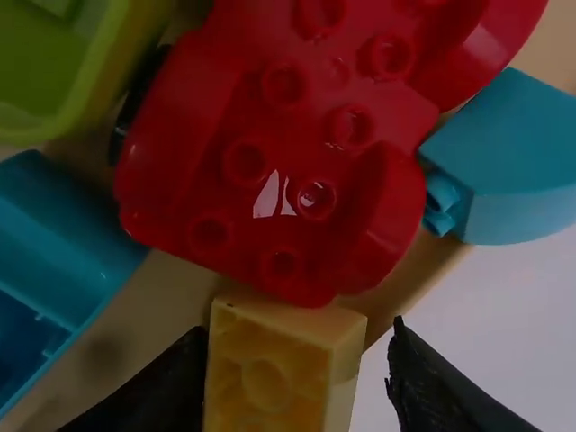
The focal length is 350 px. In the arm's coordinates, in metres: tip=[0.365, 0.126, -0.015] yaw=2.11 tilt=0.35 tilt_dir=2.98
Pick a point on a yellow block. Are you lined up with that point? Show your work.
Yellow block: pixel (269, 383)
Spot straight below the gripper: (297, 346)
Offset right in the picture ~ -0.010 m
Offset up in the picture ~ 0.004 m
Picture right, in the arm's axes = (cos(yaw), sin(yaw)) = (cos(2.11), sin(2.11)) = (-0.513, 0.858)
Picture up, in the arm's axes = (-sin(yaw), cos(yaw)) = (-0.858, -0.513)
Move = offset right * picture right + offset up * picture up = -0.010 * (-0.513, 0.858) + 0.004 * (-0.858, -0.513) = (0.002, -0.011) m
Goal = tip + move = (0.365, 0.126) + (0.002, -0.011) = (0.367, 0.115) m
Distance to move = sqrt(0.002**2 + (-0.011)**2) = 0.011 m
Lined up (within 0.02 m)? 0.011 < 0.02, so yes
